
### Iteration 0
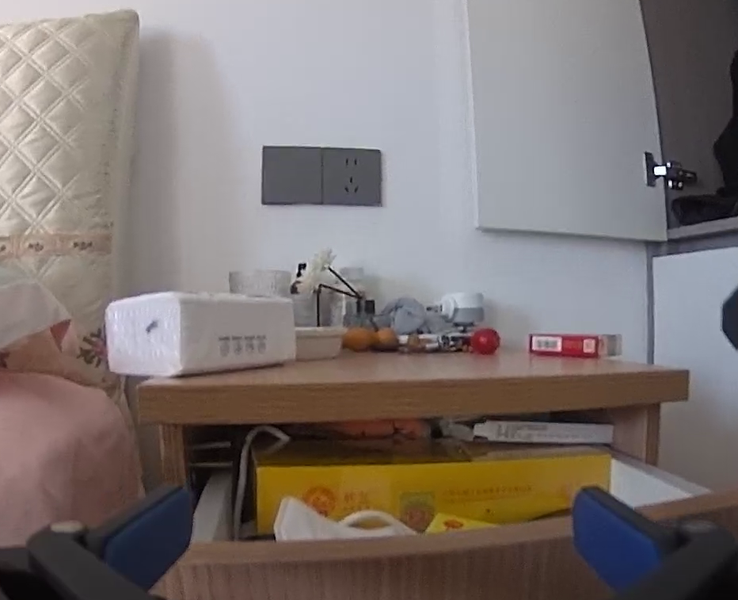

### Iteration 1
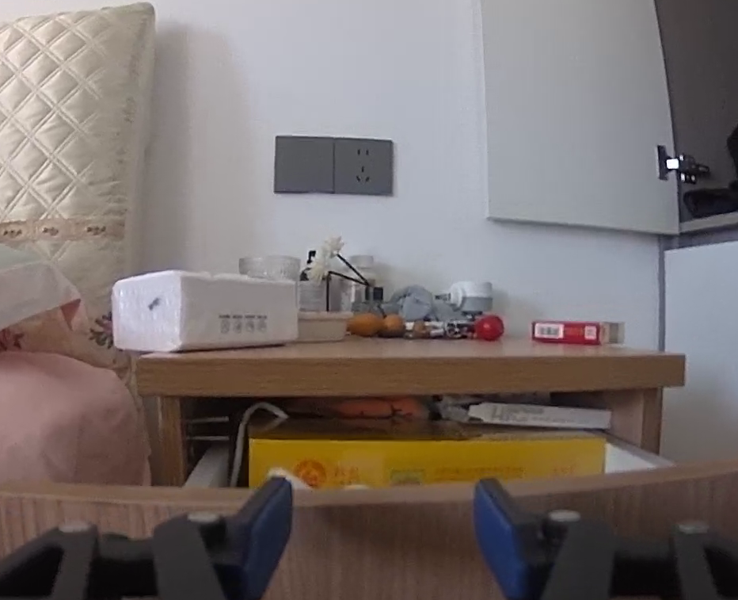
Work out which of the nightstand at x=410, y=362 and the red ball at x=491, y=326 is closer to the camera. nightstand
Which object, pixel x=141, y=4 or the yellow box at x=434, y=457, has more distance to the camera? pixel x=141, y=4
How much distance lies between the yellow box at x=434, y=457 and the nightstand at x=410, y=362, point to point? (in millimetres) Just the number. 73
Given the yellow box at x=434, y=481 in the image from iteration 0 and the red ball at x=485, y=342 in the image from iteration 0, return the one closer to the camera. yellow box
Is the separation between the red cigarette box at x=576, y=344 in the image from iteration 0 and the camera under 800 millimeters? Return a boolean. true
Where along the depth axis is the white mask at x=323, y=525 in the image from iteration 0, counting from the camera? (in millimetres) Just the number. 330
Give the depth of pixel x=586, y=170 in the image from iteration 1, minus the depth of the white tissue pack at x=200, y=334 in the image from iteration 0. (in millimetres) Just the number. 479
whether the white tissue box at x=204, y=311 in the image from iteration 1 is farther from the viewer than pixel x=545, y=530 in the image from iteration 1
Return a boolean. true
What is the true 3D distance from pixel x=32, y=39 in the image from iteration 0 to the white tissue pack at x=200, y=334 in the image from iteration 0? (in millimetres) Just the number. 569
